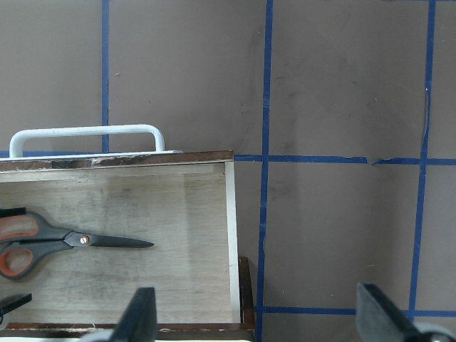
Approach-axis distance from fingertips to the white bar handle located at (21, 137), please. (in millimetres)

approximately 203 mm

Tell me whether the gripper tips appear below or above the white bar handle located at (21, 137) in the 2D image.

below

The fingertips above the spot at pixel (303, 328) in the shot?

yes

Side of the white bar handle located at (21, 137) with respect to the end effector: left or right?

left

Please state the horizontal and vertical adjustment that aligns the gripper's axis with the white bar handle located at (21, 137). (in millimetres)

238 mm left; 75 mm up

